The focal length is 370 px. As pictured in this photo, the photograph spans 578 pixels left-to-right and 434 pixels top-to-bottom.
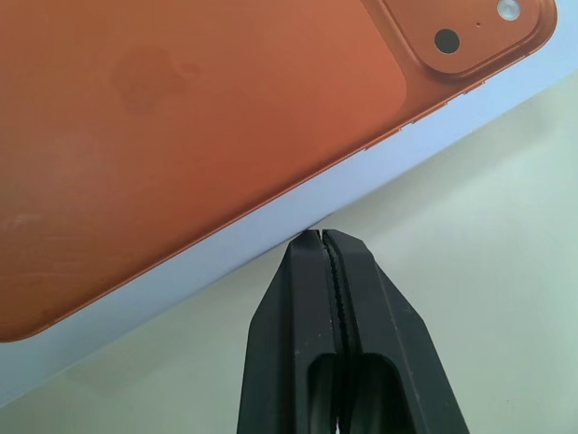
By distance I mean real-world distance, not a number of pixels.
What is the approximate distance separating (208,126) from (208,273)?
37 mm

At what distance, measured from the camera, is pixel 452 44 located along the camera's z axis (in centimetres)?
9.6

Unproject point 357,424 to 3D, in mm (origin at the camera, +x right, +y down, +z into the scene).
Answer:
(12, 36, 63)

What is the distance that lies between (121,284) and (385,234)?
81mm

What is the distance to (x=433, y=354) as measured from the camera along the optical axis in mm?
62

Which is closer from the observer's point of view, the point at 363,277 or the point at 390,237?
the point at 363,277

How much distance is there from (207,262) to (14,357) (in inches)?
1.88

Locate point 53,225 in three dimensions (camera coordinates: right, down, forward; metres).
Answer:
(-0.058, 0.002, 0.090)

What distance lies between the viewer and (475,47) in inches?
3.74

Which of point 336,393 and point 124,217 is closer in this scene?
point 336,393

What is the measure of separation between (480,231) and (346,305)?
0.271 feet

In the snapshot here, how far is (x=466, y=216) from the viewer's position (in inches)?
5.01

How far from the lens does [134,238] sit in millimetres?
92

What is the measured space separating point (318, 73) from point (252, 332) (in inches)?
2.57

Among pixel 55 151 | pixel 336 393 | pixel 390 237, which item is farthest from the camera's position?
pixel 390 237

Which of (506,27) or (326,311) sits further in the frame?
(506,27)

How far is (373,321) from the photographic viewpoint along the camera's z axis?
0.063m

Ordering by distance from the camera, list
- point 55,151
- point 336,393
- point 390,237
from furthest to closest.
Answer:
point 390,237 → point 55,151 → point 336,393

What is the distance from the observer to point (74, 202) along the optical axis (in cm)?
9.0

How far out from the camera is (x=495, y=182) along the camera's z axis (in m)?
0.130

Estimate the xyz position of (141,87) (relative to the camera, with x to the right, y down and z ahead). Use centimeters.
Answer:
(-3.7, -3.3, 9.1)

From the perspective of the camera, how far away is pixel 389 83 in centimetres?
9.7

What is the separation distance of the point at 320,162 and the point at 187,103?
37 mm
